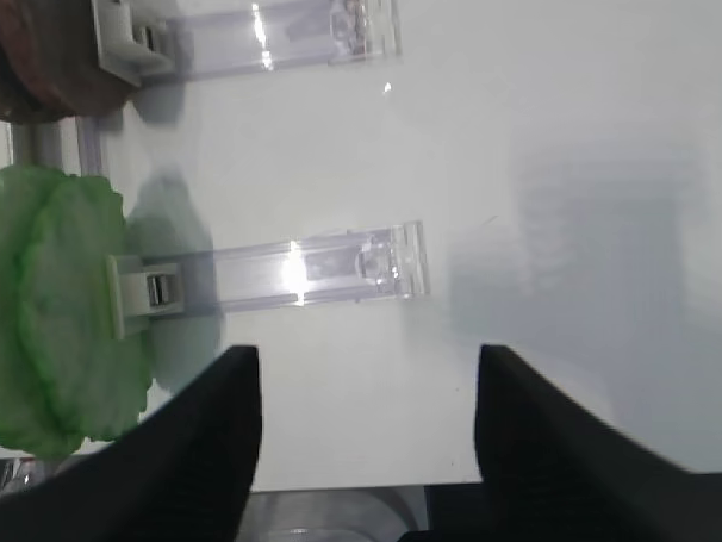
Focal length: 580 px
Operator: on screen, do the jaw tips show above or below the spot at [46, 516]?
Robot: above
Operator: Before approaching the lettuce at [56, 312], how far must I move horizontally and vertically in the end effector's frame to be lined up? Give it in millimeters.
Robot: 115 millimeters left, 23 millimeters down
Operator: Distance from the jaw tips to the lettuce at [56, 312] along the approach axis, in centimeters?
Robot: 9.8 centimeters
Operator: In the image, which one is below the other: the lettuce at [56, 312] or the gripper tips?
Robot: the gripper tips
